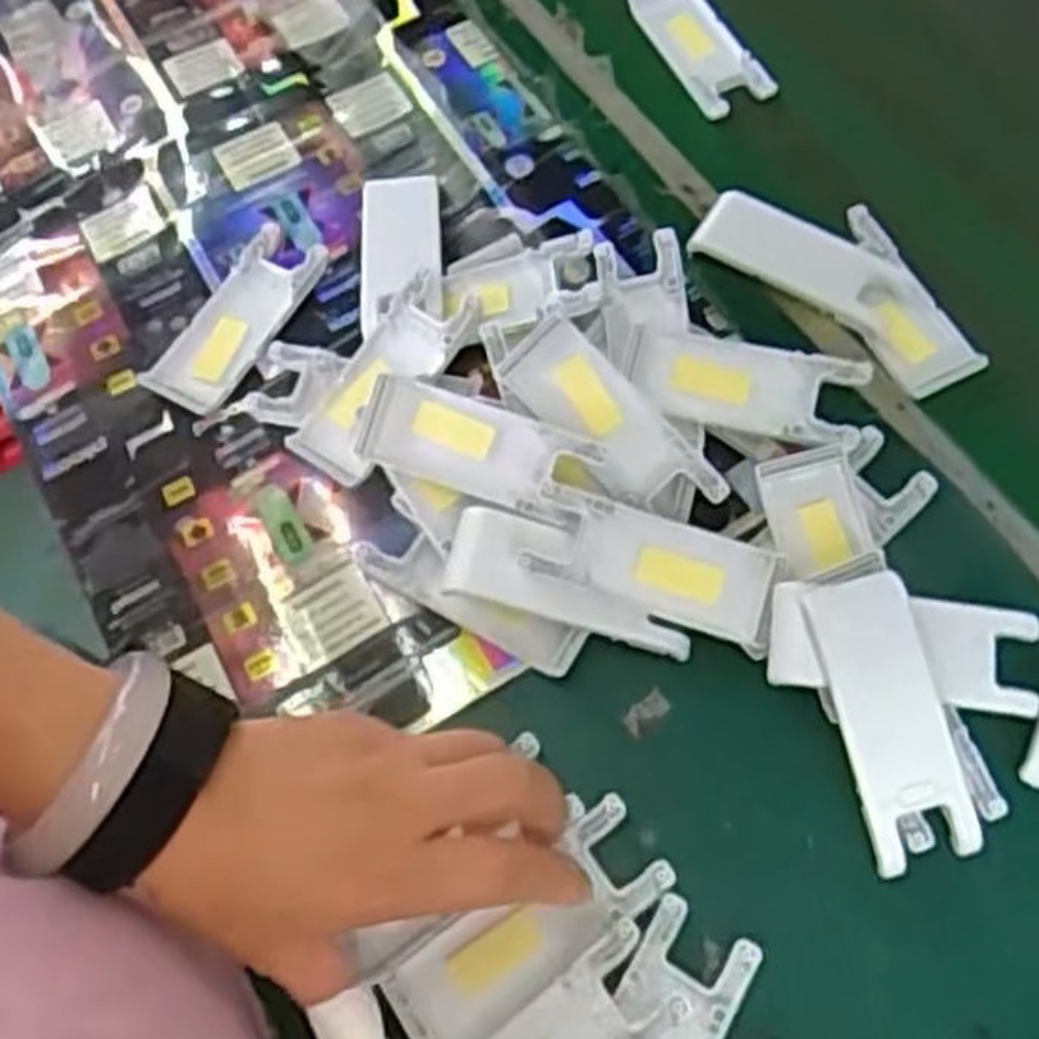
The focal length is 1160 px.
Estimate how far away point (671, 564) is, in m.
0.461
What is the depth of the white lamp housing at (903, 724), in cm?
43.2
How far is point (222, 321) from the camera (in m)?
0.570
